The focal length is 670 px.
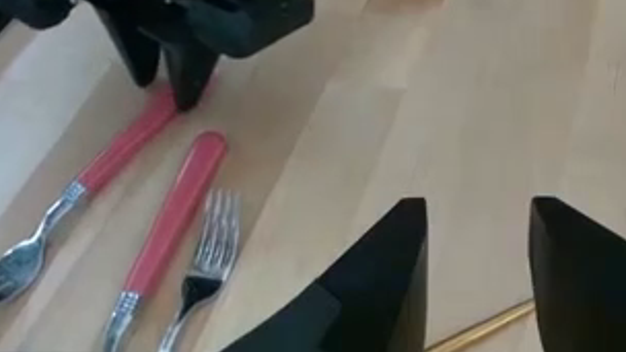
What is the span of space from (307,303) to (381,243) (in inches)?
0.72

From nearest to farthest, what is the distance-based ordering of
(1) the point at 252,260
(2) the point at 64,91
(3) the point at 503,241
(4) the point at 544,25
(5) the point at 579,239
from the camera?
(5) the point at 579,239 < (3) the point at 503,241 < (1) the point at 252,260 < (4) the point at 544,25 < (2) the point at 64,91

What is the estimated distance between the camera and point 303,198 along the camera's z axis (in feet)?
1.149

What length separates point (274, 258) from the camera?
33.6 centimetres

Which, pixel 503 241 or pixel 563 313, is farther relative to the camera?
pixel 503 241

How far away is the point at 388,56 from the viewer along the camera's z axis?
38.9 centimetres

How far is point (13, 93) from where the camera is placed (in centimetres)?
44.1

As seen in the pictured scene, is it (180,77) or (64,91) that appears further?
(64,91)

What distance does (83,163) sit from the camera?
398 mm

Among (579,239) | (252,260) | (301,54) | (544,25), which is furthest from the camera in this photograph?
(301,54)

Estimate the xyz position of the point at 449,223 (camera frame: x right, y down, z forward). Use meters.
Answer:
(0.067, 0.023, 0.323)

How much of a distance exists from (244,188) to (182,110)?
0.068m

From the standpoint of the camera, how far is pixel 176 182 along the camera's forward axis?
1.213 ft

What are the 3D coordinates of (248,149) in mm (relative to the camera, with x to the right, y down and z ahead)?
(-34, -15, 376)

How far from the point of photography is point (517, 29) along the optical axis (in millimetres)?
376

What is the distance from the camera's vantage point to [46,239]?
0.375 m

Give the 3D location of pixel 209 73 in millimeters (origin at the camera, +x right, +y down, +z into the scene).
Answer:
(-57, -58, 380)

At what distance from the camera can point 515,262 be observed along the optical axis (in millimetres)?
305

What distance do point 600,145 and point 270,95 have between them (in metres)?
0.186

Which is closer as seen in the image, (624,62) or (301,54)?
(624,62)

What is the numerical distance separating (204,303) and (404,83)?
6.17 inches

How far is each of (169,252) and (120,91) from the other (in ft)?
0.403

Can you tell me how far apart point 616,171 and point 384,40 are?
0.157 metres
